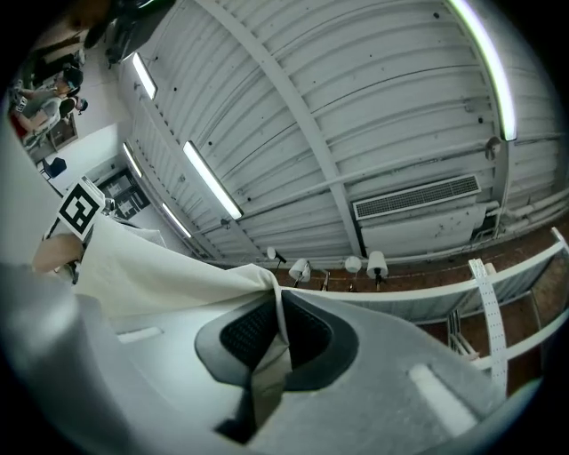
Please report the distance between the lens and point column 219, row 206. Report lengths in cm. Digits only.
230.4

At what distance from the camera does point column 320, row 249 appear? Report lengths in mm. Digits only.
2058

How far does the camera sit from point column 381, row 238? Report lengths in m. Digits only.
1.147

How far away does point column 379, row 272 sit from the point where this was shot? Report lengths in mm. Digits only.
817

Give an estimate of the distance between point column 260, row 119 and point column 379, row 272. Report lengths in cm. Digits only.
177.5

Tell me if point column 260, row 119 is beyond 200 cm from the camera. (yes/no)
no

